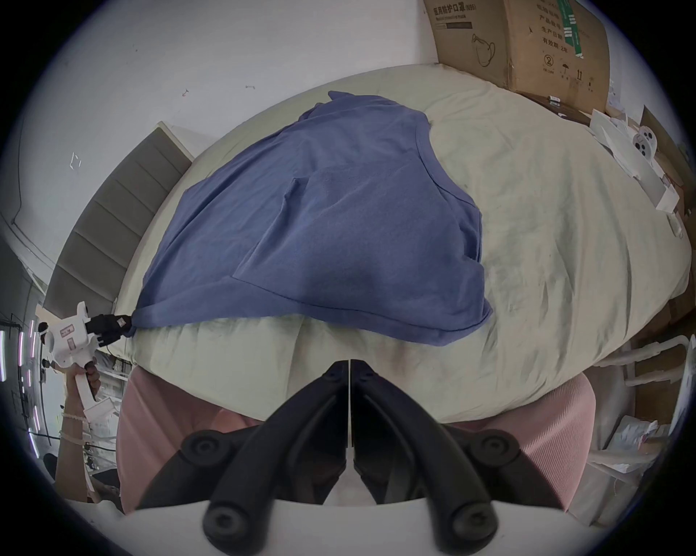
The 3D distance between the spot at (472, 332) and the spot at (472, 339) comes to 0.5 centimeters.
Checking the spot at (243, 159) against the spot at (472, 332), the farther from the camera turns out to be the spot at (243, 159).
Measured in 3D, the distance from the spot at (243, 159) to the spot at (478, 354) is 56.2 centimeters.
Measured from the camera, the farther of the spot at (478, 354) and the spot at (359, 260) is the spot at (359, 260).
